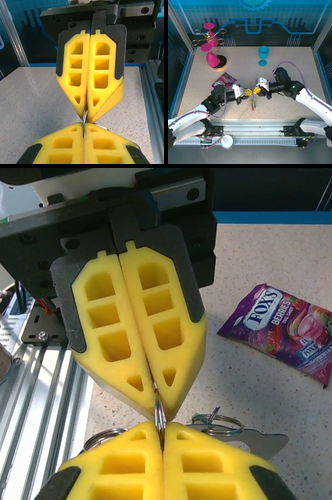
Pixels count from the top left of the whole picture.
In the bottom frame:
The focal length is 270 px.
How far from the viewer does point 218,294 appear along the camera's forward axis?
47.9 centimetres

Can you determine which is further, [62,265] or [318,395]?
[318,395]

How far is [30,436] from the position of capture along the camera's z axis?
1.053ft

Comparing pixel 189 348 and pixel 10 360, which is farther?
pixel 10 360

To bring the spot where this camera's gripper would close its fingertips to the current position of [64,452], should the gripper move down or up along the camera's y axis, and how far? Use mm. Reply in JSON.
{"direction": "down", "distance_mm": 104}

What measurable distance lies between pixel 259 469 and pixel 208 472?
0.016 metres

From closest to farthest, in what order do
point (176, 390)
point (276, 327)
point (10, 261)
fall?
point (176, 390) < point (10, 261) < point (276, 327)

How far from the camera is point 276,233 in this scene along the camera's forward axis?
0.602m

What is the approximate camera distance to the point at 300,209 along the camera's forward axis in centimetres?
68.2

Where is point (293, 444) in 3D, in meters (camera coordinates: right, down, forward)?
(0.152, 0.132, 0.323)

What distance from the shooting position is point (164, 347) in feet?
0.356

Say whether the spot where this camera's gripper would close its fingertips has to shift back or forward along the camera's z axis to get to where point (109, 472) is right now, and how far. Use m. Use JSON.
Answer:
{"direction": "back", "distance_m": 0.023}

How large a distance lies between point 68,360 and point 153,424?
0.333 m

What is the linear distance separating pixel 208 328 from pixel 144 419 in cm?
17.7

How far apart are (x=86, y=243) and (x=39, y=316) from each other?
367mm

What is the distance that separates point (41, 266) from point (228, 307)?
0.374m

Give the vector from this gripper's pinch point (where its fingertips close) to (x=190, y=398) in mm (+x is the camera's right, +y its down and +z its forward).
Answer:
(33, 50, 264)

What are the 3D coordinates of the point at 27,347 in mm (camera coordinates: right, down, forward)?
(-207, 20, 400)

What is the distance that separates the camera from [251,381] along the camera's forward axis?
1.225 ft

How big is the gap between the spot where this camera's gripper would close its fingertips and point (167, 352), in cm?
2.9

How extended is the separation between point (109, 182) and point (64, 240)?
36 mm

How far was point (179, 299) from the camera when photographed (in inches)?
3.98

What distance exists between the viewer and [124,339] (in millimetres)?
100

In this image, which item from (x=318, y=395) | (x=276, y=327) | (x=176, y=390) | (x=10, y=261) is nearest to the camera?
(x=176, y=390)

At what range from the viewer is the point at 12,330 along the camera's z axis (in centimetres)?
42.0

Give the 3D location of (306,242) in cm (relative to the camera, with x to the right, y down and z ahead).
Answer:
(30.1, -19.6, 58.3)
